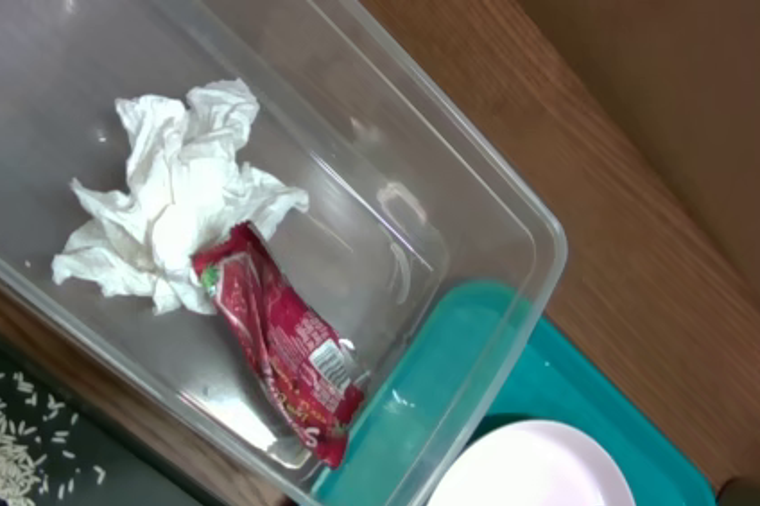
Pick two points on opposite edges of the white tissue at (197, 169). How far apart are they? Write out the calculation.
Actual size ~ 12.4 cm
Opposite edges: (154, 308), (224, 82)
Size in pixels = sqrt((224 - 154)**2 + (308 - 82)**2) = 237 px
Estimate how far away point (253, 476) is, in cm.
33.4
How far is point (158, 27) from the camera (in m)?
0.328
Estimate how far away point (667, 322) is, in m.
0.463
